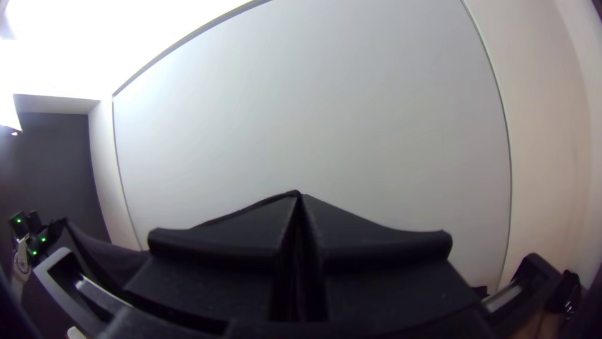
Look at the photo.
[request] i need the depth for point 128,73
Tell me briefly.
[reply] Around 35 inches.
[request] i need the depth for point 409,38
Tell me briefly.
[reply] Around 23 inches.
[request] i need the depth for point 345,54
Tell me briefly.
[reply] Around 25 inches.
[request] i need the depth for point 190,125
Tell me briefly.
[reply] Around 31 inches.
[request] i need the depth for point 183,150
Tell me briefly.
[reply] Around 31 inches.
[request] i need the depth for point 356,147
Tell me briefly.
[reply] Around 25 inches.
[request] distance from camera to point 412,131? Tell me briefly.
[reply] It's 24 inches away.
